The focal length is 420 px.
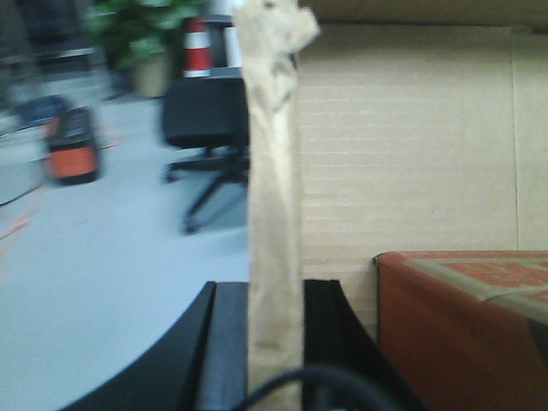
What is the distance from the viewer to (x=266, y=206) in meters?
0.08

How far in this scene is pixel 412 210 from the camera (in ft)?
0.87

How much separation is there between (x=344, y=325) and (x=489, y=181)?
22.6cm

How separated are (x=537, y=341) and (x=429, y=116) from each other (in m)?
0.16

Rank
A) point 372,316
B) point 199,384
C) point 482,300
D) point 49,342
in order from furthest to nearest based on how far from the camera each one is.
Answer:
point 49,342 > point 372,316 > point 482,300 > point 199,384

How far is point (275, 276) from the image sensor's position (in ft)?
0.26

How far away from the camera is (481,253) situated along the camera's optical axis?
0.26 m

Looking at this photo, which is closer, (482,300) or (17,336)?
(482,300)

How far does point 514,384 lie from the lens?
0.511 feet

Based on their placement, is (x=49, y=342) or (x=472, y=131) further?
(x=49, y=342)

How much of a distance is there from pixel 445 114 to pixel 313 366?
233 millimetres

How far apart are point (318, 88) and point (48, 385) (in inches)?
44.08

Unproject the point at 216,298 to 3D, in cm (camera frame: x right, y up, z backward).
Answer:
(-1.1, -2.6, -9.8)

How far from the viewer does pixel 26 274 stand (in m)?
1.21

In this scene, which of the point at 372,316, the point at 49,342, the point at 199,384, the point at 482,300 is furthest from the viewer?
the point at 49,342

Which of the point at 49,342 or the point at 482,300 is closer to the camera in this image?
the point at 482,300

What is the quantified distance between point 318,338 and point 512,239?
0.778 feet

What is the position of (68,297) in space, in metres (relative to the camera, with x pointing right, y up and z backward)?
(-0.517, -0.295, -1.127)

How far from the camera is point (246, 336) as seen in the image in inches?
3.39

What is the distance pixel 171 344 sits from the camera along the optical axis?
0.08 metres

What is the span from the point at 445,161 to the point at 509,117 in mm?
53

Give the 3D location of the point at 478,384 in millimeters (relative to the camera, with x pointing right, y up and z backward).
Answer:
(88, -81, -175)

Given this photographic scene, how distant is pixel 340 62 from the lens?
26.3 centimetres
